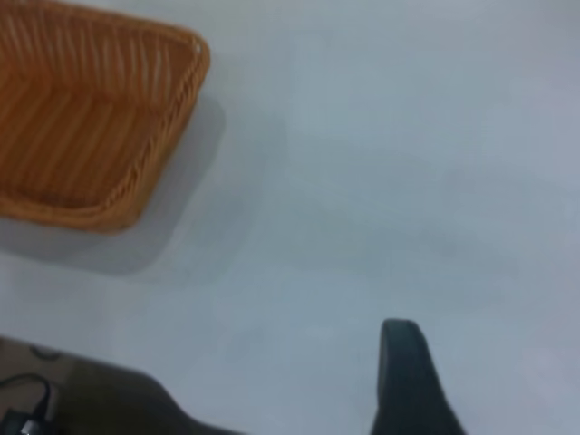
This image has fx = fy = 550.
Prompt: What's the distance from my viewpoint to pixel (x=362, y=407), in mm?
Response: 396 millimeters

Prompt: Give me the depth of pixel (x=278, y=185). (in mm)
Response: 485 millimeters

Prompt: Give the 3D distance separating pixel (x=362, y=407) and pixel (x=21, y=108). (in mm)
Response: 399 millimeters

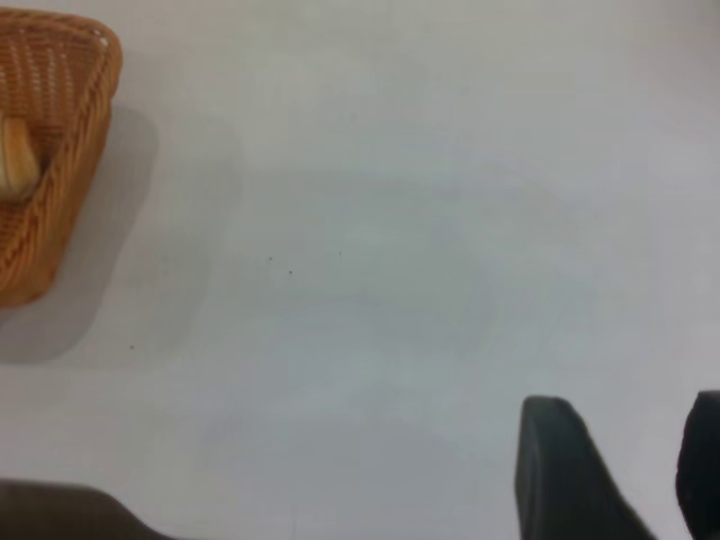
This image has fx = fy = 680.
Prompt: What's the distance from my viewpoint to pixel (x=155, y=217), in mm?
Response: 457 millimeters

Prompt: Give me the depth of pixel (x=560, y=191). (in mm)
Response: 484 millimeters

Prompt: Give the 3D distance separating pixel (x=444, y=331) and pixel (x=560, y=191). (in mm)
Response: 140 millimeters

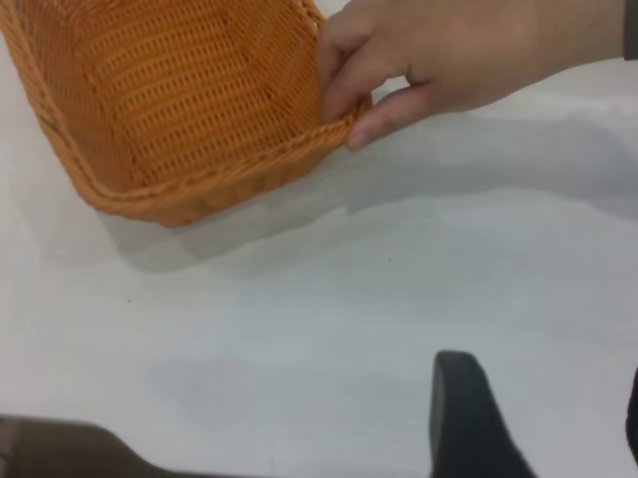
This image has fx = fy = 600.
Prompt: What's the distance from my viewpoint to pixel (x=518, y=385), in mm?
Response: 402 millimeters

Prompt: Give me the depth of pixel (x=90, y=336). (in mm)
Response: 406 millimeters

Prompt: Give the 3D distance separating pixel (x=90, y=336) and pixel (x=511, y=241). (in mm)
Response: 305 millimeters

